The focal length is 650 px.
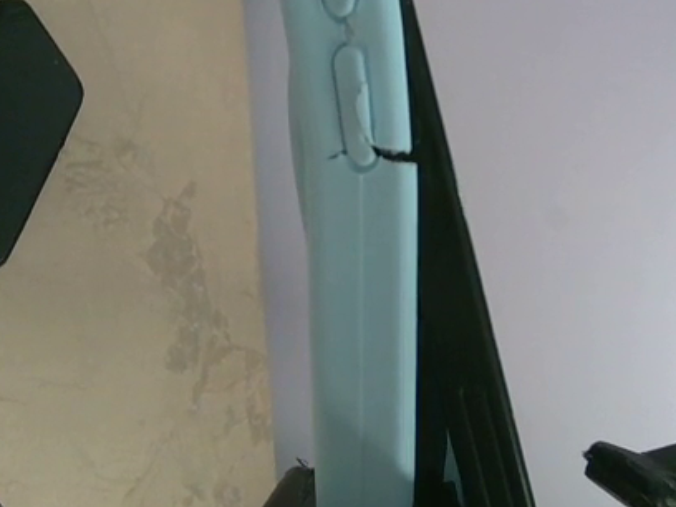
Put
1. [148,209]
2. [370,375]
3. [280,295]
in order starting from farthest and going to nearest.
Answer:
[280,295] > [148,209] > [370,375]

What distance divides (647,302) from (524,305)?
13.4cm

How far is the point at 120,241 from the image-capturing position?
0.473 meters

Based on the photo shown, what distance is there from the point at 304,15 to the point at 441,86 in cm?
74.2

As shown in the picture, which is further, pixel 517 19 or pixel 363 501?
pixel 517 19

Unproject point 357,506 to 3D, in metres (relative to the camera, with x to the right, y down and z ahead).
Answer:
(0.002, 0.029, 0.073)

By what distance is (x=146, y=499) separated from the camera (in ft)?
1.548

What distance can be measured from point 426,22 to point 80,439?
60.7cm

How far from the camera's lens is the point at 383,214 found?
6.6 cm

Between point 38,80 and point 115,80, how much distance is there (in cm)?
10.7

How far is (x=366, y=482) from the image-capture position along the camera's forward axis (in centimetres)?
7.1

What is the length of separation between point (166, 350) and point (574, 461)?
48.6cm

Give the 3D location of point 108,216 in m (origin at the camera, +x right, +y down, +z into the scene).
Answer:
(-0.162, -0.026, 0.460)

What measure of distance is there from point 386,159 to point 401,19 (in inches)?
0.57

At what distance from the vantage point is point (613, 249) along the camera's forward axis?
72.4 cm

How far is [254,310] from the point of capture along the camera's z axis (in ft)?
2.343

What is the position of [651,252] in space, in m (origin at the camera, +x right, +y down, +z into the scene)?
(0.351, -0.001, 0.714)

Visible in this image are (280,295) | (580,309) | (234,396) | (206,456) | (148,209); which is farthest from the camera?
(280,295)

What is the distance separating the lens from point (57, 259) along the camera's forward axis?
0.402 metres

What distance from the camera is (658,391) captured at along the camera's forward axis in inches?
27.89

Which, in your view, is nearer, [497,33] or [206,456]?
[206,456]

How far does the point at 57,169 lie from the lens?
0.411 metres

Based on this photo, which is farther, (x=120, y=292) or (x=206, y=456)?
(x=206, y=456)
